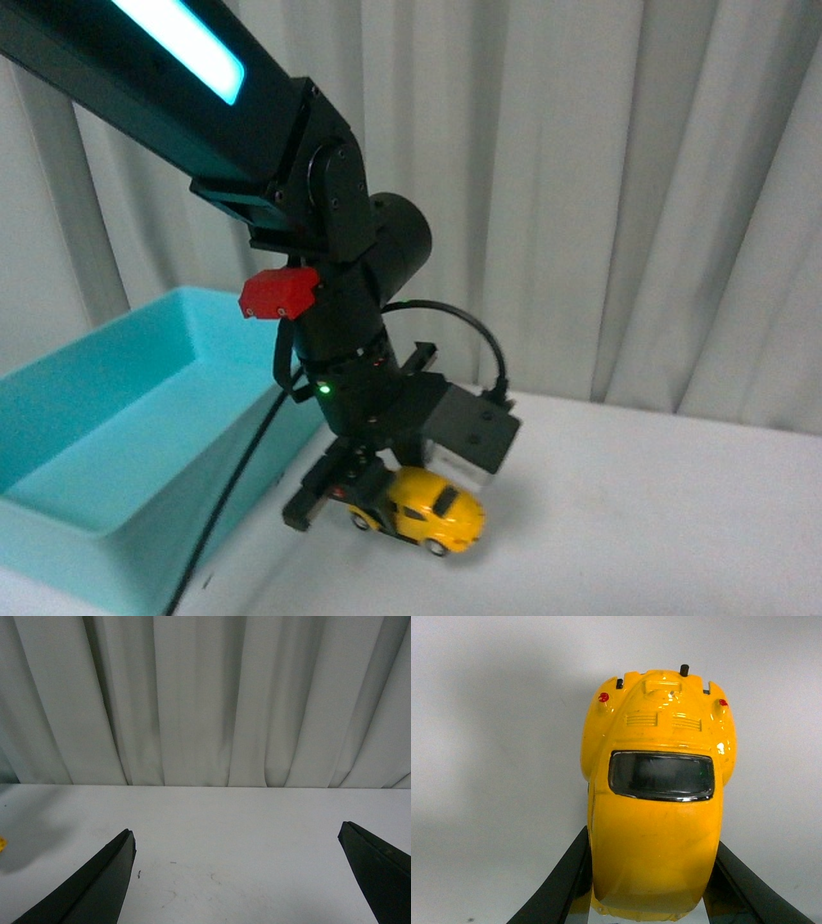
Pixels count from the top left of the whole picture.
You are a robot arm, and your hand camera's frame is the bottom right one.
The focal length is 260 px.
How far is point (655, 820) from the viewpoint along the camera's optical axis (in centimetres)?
6.7

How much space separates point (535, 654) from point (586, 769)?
0.09 meters

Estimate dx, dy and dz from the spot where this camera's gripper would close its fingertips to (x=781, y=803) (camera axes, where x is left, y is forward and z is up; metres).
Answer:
(-0.079, 0.033, 0.006)

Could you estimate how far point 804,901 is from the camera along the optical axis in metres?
0.15

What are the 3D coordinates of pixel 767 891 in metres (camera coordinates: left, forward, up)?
(-0.039, 0.066, -0.031)

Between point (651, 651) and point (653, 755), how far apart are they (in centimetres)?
8.3

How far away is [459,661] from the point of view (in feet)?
0.47

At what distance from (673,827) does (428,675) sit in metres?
0.16

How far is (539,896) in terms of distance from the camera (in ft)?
0.21

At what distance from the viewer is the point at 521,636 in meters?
0.13

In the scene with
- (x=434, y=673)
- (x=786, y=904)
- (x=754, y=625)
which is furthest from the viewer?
(x=434, y=673)

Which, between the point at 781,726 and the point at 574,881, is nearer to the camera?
the point at 574,881

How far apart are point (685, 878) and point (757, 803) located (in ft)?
0.29

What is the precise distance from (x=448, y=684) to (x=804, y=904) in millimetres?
245

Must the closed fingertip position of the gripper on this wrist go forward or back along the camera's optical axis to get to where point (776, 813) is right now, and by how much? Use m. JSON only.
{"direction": "forward", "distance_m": 0.035}

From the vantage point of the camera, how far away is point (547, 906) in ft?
0.20

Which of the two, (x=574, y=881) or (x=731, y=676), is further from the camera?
(x=731, y=676)

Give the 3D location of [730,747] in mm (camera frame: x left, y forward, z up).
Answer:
(-34, 76, 8)

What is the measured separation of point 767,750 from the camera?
0.426 ft

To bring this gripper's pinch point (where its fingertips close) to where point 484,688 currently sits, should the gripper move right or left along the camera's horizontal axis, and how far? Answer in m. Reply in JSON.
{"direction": "left", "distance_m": 0.083}

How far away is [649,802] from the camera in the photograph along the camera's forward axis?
0.07 meters

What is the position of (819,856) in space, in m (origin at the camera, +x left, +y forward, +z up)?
(-0.112, 0.140, -0.046)

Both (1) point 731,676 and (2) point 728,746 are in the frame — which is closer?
(2) point 728,746

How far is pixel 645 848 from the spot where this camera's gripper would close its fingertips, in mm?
34

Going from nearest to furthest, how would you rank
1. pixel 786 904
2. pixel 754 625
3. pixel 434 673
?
pixel 786 904, pixel 754 625, pixel 434 673

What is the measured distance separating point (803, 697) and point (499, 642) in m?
0.16

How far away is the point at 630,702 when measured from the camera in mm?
72
